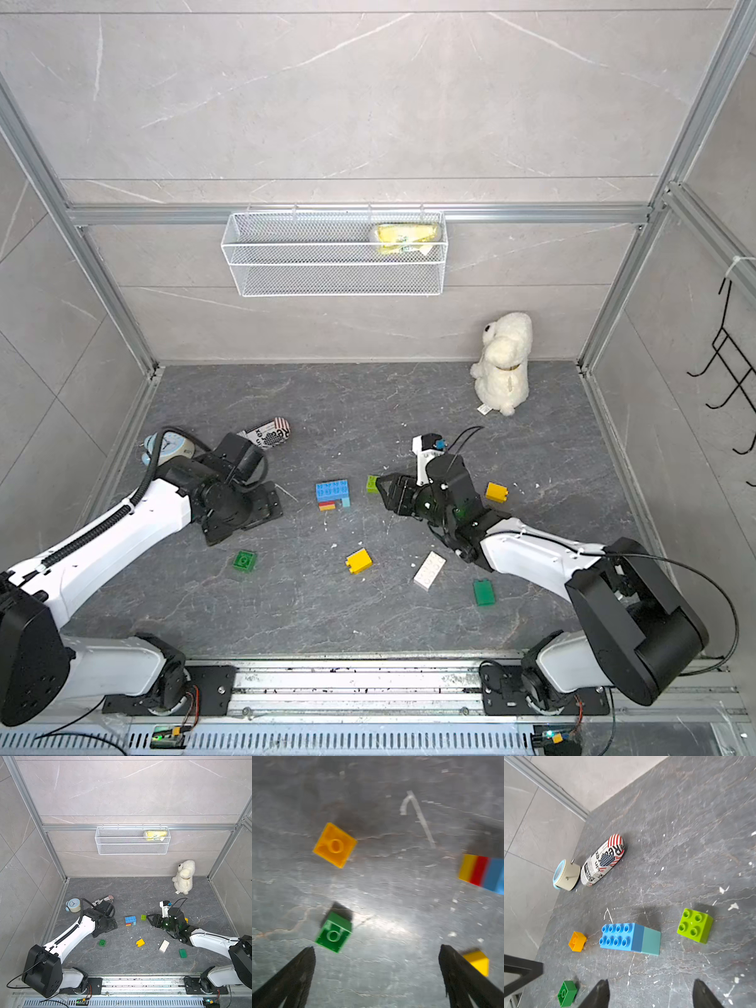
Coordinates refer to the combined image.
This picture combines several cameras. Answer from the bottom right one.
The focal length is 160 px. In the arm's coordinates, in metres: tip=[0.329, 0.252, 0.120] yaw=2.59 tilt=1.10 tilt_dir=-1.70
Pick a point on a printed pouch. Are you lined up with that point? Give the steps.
Printed pouch: pixel (603, 860)
Going straight down, the gripper lands at: (715, 987)
Gap right in the picture ≈ -0.201 m
Gap up in the picture ≈ 0.238 m
Picture right, in the arm's axes = (cos(yaw), sin(yaw)) = (cos(2.59), sin(2.59)) = (-0.852, 0.524)
Picture up, in the arm's axes = (-sin(yaw), cos(yaw)) = (-0.524, -0.852)
Move = gap right · picture right + gap up · picture up = -0.201 · (-0.852, 0.524) + 0.238 · (-0.524, -0.852) = (0.047, -0.308) m
Goal = tip + move = (0.329, 0.252) + (0.047, -0.308) = (0.376, -0.056) m
Distance to move = √(0.047² + (-0.308)²) = 0.312 m
Lined up (within 0.02 m)? 0.312 ≥ 0.02, so no
